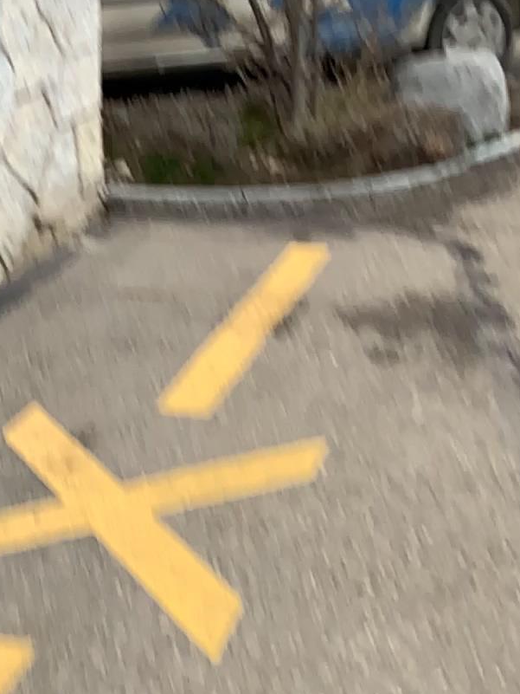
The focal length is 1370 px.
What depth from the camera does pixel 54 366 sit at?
404 centimetres

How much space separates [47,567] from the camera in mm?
2821

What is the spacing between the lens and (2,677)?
2.45m

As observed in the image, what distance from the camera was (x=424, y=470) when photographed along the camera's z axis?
134 inches

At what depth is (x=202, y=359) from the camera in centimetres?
412

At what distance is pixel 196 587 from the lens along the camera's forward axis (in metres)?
2.67

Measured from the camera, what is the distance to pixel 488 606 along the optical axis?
278 centimetres
